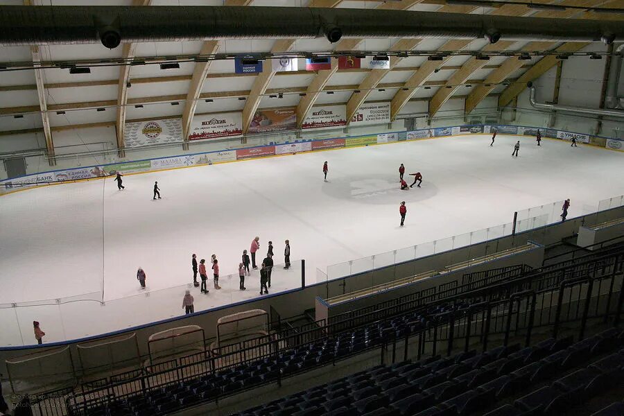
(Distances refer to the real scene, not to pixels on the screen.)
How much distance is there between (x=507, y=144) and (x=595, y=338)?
107 ft

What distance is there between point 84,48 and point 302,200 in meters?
12.3

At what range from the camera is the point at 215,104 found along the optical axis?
32.6m

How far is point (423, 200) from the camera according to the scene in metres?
22.6

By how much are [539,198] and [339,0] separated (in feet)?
43.3

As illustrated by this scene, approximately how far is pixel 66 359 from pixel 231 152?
822 inches

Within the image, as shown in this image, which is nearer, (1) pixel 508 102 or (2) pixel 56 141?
(2) pixel 56 141

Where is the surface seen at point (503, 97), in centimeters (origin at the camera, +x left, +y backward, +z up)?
(-1907, -4631, 1100)

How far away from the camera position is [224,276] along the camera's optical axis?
48.9 feet

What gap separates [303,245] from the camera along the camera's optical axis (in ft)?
57.6

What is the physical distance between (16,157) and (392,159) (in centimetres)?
2295

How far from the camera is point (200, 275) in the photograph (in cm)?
1526

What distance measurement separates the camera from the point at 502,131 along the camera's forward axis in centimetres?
4028

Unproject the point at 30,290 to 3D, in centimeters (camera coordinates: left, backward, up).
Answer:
(896, -1484, -262)

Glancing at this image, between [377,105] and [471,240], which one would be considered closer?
[471,240]

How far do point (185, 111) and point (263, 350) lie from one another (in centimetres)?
2306

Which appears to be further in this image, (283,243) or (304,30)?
(283,243)

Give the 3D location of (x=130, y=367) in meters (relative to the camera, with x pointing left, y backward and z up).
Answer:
(4.70, -12.06, -4.14)

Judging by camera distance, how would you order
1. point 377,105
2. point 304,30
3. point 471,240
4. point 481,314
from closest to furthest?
point 481,314
point 304,30
point 471,240
point 377,105

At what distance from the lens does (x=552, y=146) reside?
3509 cm

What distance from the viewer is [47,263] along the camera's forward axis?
54.7 feet

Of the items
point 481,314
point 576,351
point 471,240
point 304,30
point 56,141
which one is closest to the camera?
point 576,351

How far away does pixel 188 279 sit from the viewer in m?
15.3
